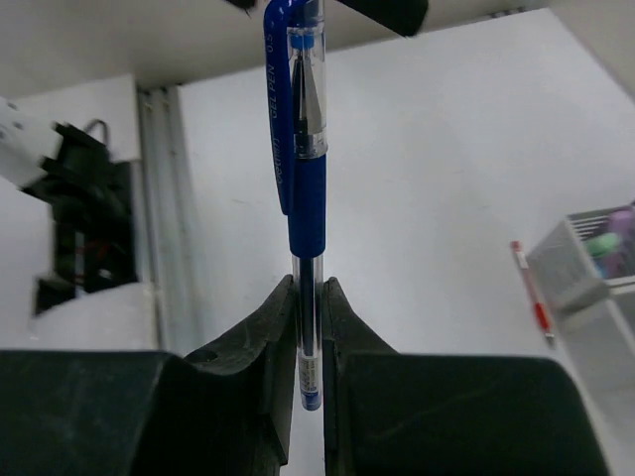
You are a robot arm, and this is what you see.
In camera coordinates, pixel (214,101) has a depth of 64.0 centimetres.
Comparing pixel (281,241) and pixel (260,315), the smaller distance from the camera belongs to pixel (260,315).
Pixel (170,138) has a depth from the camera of 60.8 centimetres.
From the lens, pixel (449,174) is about 55.6 centimetres away.
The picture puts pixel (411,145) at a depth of 58.3 centimetres.
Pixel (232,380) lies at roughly 4.2 centimetres from the camera.
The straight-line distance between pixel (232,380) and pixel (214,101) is 66.6 centimetres.
